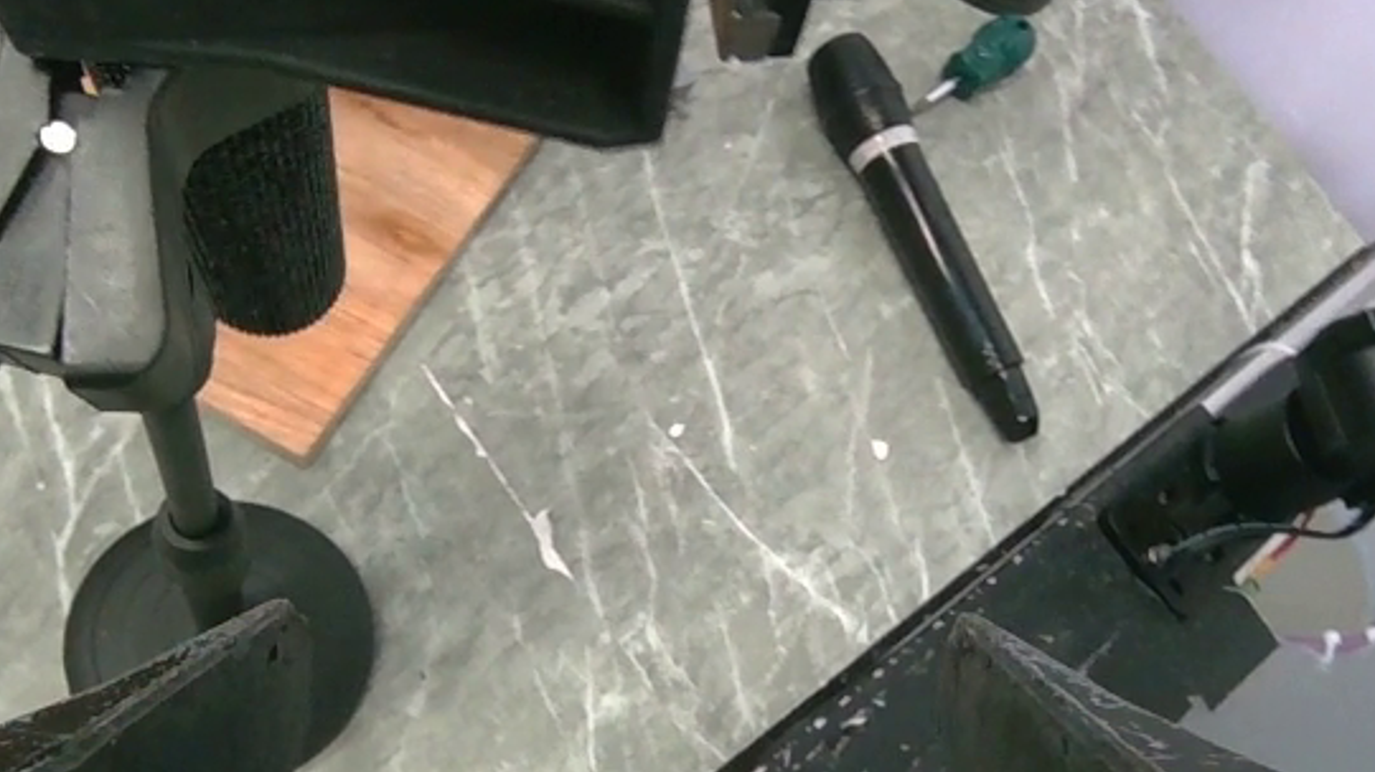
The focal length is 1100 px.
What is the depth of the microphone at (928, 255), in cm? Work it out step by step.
True span ≈ 23.1 cm
Edge pixels: (832, 41), (1011, 440)
Span in the image = sqrt((1011 - 832)^2 + (440 - 41)^2) = 437 px
Distance from the camera = focal length * true span / span in the image = 1100 * 23.1 / 437 = 58.1 cm
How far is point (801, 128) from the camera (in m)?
0.603
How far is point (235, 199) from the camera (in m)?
0.214
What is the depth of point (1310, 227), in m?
0.717
